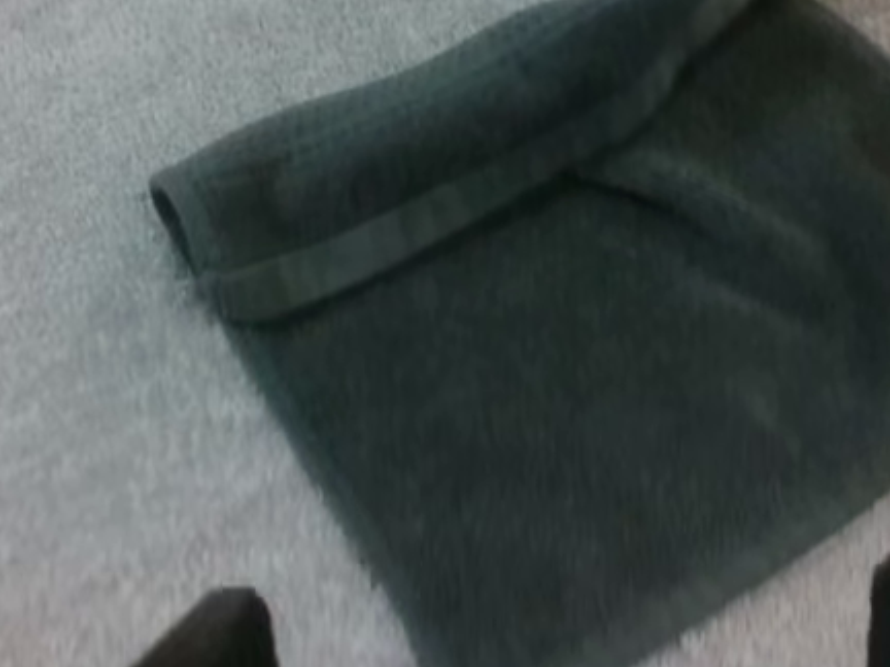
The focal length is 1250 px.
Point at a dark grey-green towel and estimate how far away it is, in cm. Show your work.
Location: (602, 299)
Edge pixels: (503, 21), (811, 545)
Apparent size = √((811 − 503)² + (545 − 21)²) = 608 px
True size ≈ 17.9 cm
Depth = focal length × true size ÷ apparent size = 1250 × 17.9 ÷ 608 = 36.8 cm
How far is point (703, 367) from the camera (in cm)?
35.1
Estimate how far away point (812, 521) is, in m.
0.342
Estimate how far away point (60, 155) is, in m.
0.347
